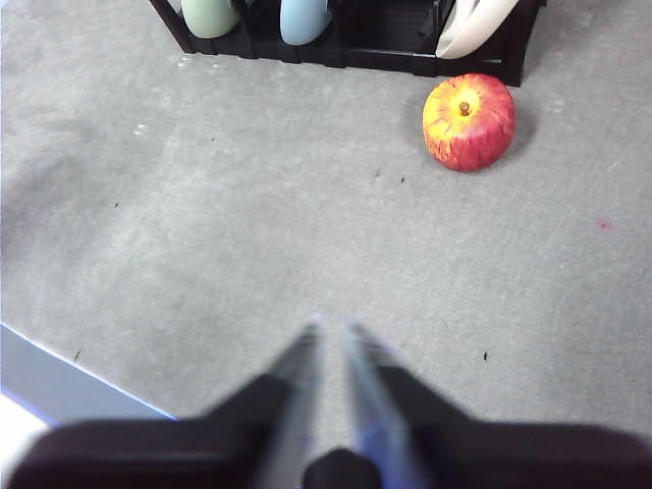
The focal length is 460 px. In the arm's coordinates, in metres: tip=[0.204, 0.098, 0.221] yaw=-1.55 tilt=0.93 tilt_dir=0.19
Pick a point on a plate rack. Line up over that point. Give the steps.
Plate rack: pixel (409, 41)
Spot straight below the gripper: (402, 439)
Gap right in the image ≈ 0.037 m
Gap up in the image ≈ 0.372 m
Image right, in the arm's axes = (cos(yaw), sin(yaw)) = (cos(-1.55), sin(-1.55)) = (0.021, -1.000)
Image up, in the arm's axes = (-sin(yaw), cos(yaw)) = (1.000, 0.021)
Move = gap right · image right + gap up · image up = 0.037 · (0.021, -1.000) + 0.372 · (1.000, 0.021) = (0.373, -0.029) m
New position = tip + move = (0.204, 0.098) + (0.373, -0.029) = (0.577, 0.069) m
Length of the move = √(0.373² + (-0.029)²) = 0.374 m
Lined up to begin with (within 0.02 m)? 0.374 ≥ 0.02, so no
